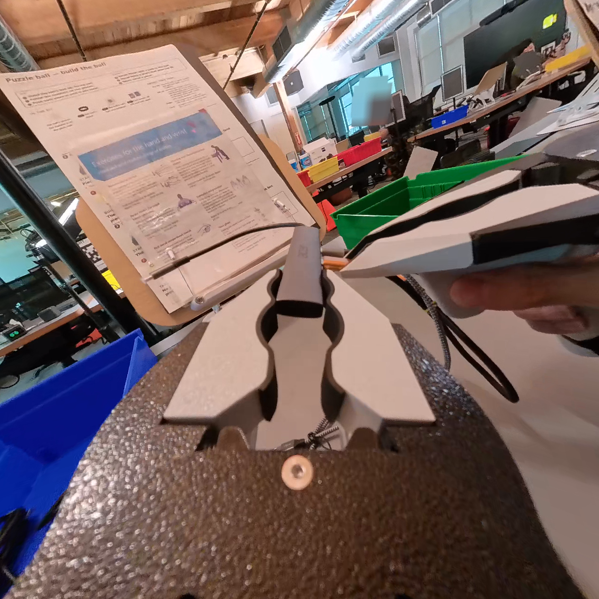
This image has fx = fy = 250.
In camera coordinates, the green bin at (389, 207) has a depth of 57.2 centimetres.
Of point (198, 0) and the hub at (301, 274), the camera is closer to the hub at (301, 274).
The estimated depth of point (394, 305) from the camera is 35.7 centimetres.
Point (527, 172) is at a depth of 12.9 centimetres.
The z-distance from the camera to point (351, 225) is 47.9 centimetres.
